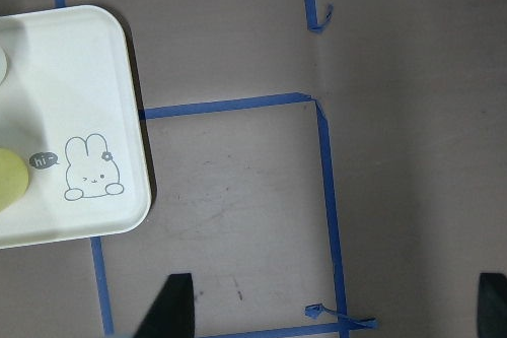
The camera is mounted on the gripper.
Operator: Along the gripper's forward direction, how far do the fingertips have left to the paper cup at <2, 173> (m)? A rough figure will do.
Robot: 0.26
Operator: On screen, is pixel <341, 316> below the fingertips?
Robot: yes
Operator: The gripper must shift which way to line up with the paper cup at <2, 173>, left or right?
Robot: left
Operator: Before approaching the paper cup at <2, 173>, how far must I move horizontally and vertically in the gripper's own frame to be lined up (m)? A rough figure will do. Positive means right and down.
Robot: -0.29, 0.03
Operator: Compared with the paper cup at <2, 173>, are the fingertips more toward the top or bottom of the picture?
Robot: bottom
